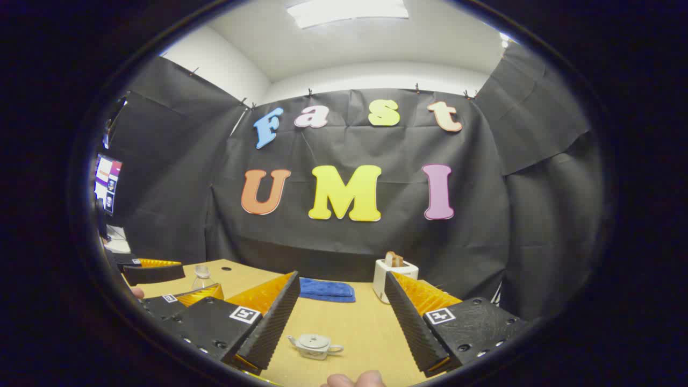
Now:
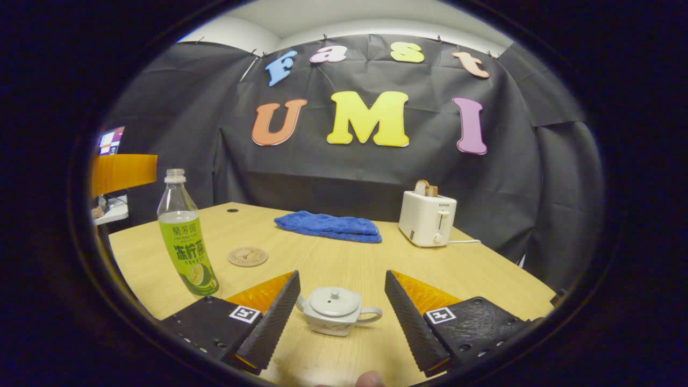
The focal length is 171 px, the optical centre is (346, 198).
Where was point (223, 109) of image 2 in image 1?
[215, 166]
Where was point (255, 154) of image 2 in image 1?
[245, 220]
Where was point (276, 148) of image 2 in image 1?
[263, 217]
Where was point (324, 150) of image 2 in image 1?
[306, 224]
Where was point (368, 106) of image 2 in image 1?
[345, 182]
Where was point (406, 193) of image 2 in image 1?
[377, 262]
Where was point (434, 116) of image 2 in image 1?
[404, 188]
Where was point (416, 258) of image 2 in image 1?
[384, 314]
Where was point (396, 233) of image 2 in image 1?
[370, 292]
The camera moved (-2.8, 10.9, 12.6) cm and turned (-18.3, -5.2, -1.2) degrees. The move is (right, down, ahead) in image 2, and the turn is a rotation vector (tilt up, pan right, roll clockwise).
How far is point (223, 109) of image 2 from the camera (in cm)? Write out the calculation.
In image 1: (215, 166)
Lens distortion: too large to triangulate
Depth ≈ 78.0 cm
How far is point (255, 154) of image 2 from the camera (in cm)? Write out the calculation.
In image 1: (245, 220)
Lens distortion: too large to triangulate
Depth ≈ 78.5 cm
